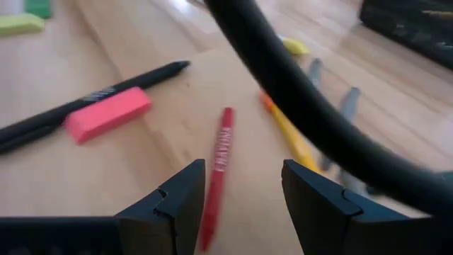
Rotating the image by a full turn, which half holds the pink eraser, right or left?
left
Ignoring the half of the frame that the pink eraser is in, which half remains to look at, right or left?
right
